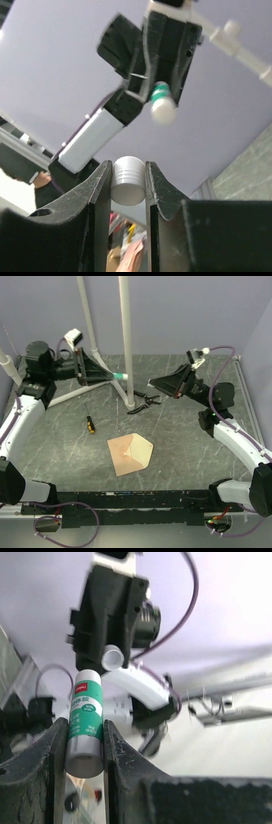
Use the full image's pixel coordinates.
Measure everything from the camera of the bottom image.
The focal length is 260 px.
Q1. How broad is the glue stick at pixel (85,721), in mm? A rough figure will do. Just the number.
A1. 17

